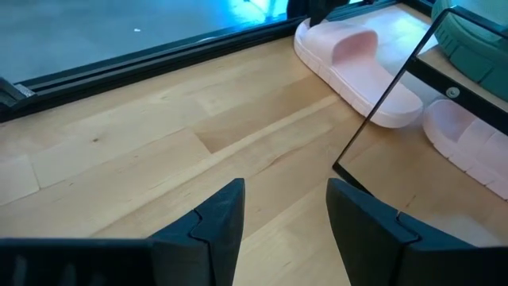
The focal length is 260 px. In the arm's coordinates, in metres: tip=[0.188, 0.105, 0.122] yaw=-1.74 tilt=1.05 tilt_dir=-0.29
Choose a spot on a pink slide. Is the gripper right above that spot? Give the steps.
Pink slide: pixel (361, 67)
Spot straight below the gripper: (235, 272)
Error right in the picture ≈ 0.176 m
Error up in the picture ≈ 0.290 m
Picture right, in the arm's axes = (cos(yaw), sin(yaw)) = (cos(-1.74), sin(-1.74)) = (-0.168, -0.986)
Picture up, in the arm's axes = (-sin(yaw), cos(yaw)) = (0.986, -0.168)
Move = error right · picture right + error up · picture up = 0.176 · (-0.168, -0.986) + 0.290 · (0.986, -0.168) = (0.256, -0.222) m
New position = tip + move = (0.188, 0.105) + (0.256, -0.222) = (0.444, -0.117) m
Length of the move = √(0.256² + (-0.222)²) = 0.339 m
Lined up (within 0.02 m)? 0.339 ≥ 0.02, so no
